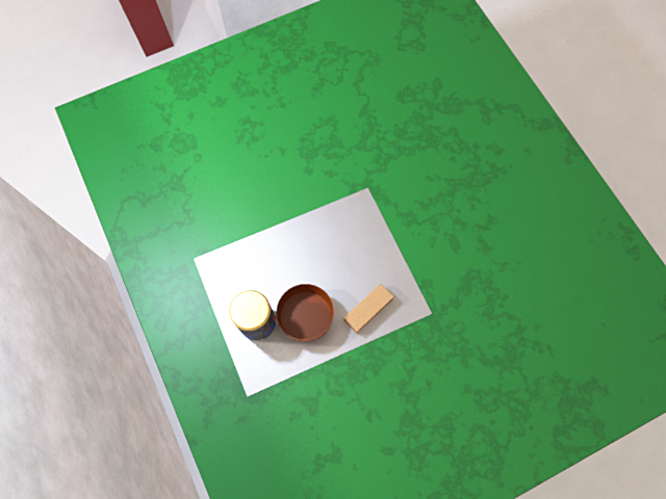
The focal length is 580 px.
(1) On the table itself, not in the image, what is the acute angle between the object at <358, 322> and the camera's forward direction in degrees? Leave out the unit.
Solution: 47
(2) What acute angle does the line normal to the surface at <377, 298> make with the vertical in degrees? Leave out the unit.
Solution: 0
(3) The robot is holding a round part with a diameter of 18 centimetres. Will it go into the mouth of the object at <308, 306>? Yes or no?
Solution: no
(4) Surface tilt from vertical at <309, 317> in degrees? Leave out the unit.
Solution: 90
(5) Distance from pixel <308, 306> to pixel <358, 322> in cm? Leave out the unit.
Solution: 11
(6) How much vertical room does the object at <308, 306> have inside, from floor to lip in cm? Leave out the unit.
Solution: 4
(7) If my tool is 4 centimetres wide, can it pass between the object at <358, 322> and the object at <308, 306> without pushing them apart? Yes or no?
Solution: no
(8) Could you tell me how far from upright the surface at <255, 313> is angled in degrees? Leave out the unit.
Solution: 90
